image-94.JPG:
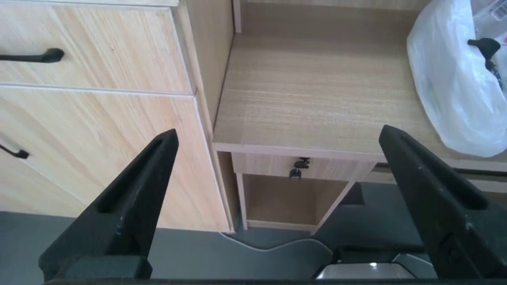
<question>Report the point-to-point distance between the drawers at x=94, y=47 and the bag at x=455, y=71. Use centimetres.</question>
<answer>As the crow flies, the drawers at x=94, y=47 to the bag at x=455, y=71 is 50.1 centimetres.</answer>
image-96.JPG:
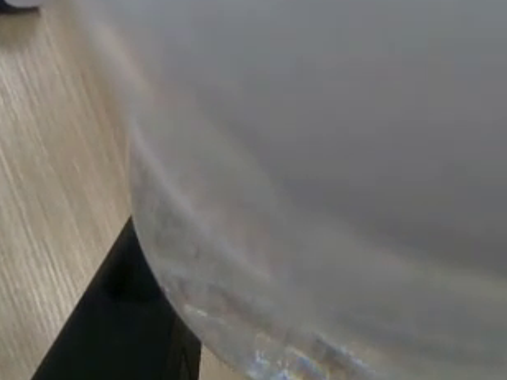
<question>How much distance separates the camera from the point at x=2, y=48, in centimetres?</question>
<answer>Along the camera's viewing axis, the point at x=2, y=48 is 36.8 centimetres out.</answer>
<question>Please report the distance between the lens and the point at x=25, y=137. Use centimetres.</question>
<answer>The point at x=25, y=137 lies at roughly 35.9 centimetres from the camera.</answer>
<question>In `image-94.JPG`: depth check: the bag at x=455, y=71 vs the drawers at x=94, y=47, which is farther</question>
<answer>Comparing the drawers at x=94, y=47 and the bag at x=455, y=71, the more distant object is the bag.</answer>
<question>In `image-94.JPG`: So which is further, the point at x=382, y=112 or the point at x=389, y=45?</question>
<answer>Comparing the point at x=389, y=45 and the point at x=382, y=112, the more distant object is the point at x=389, y=45.</answer>
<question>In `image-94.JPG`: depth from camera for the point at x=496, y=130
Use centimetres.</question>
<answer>The depth of the point at x=496, y=130 is 35.6 centimetres.</answer>
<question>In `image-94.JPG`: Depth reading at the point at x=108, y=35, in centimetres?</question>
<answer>The distance from the camera to the point at x=108, y=35 is 28.6 centimetres.</answer>
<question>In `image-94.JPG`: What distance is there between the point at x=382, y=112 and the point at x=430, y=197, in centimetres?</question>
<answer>The Euclidean distance from the point at x=382, y=112 to the point at x=430, y=197 measures 43.5 centimetres.</answer>
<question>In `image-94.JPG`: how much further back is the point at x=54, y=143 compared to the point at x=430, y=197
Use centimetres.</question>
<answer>The point at x=54, y=143 is farther from the camera than the point at x=430, y=197 by 40.2 centimetres.</answer>
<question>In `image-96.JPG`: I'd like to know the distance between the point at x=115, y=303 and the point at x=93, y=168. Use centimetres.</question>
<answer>In the real scene, the point at x=115, y=303 and the point at x=93, y=168 are separated by 30.6 centimetres, point to point.</answer>
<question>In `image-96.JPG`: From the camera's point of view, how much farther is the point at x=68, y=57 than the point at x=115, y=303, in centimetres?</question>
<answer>The depth of the point at x=68, y=57 minus the depth of the point at x=115, y=303 comes out to 30.6 centimetres.</answer>
